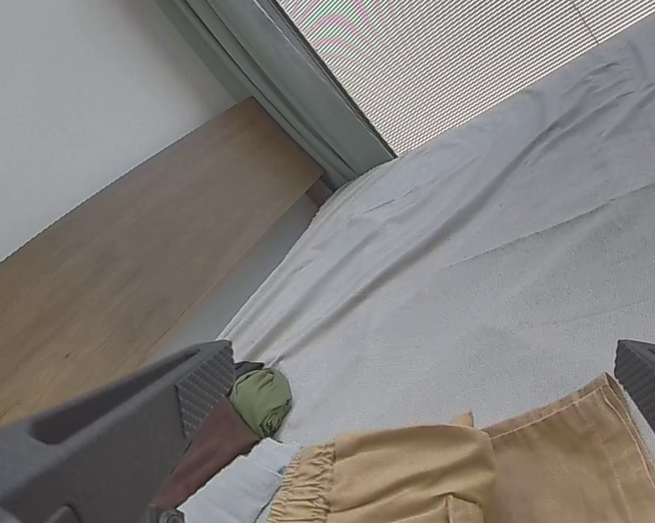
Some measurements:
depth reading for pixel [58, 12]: 108.9 cm
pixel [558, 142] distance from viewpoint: 55.9 cm
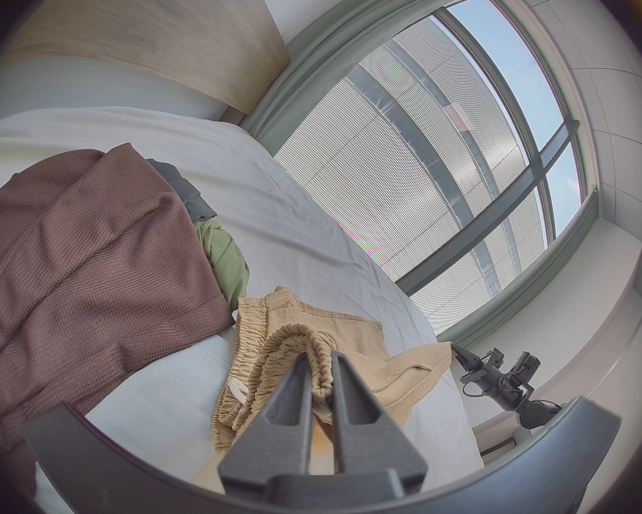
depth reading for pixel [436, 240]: 128.4 cm
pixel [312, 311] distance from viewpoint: 34.4 cm
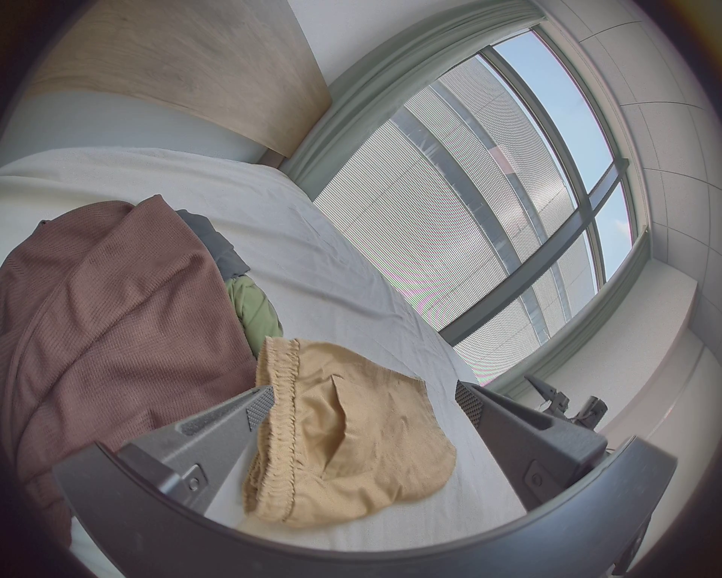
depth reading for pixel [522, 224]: 108.6 cm
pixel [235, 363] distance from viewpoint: 15.9 cm
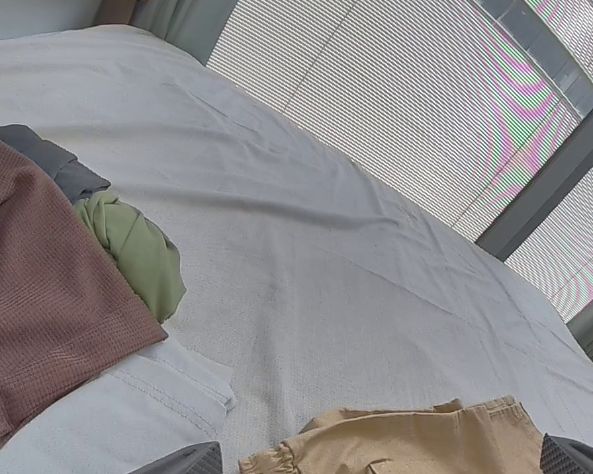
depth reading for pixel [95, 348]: 19.0 cm
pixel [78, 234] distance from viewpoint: 22.9 cm
